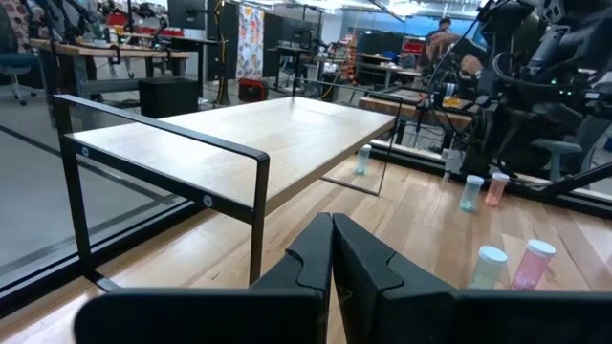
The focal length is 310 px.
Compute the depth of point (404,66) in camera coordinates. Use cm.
It's 357 centimeters away.
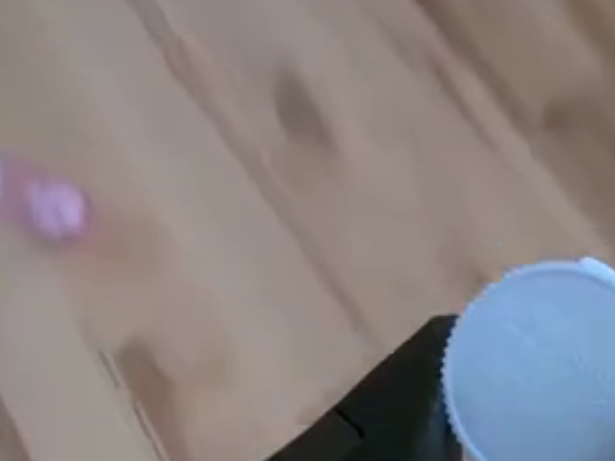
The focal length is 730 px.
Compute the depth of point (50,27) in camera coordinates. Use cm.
It's 34 centimeters away.
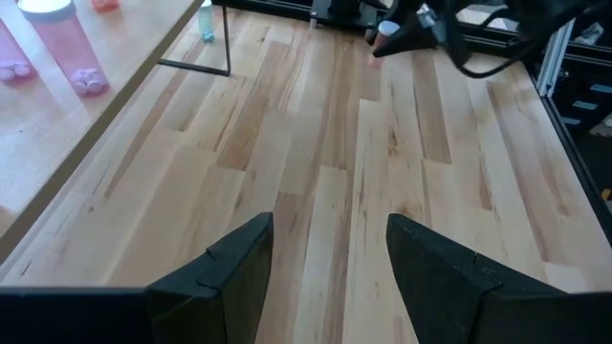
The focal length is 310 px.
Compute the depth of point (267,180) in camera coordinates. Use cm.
It's 37 centimeters away.
